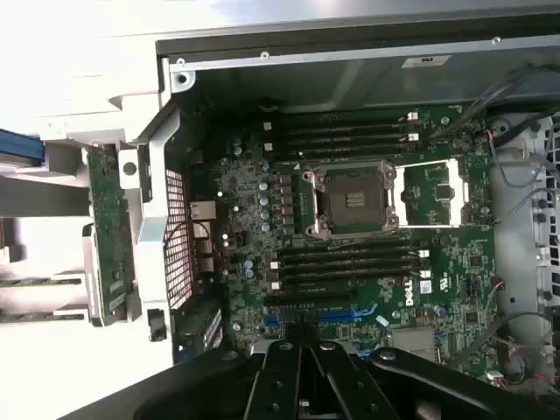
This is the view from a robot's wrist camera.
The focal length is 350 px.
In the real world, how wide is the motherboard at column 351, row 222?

30.5 cm.

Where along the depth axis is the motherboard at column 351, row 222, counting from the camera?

35.4 cm.

